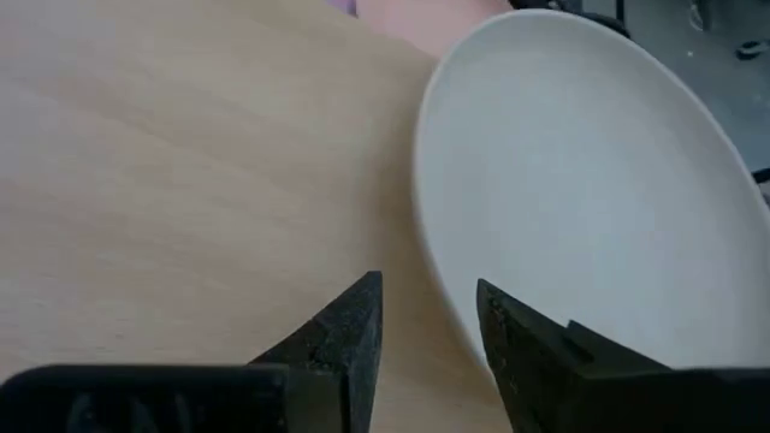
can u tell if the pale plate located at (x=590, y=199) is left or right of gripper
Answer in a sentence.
Horizontally, the pale plate located at (x=590, y=199) is offset from the gripper to the right.
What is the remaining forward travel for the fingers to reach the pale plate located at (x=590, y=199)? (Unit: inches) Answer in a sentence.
The along-axis distance from the fingertips to the pale plate located at (x=590, y=199) works out to 3.4 in.
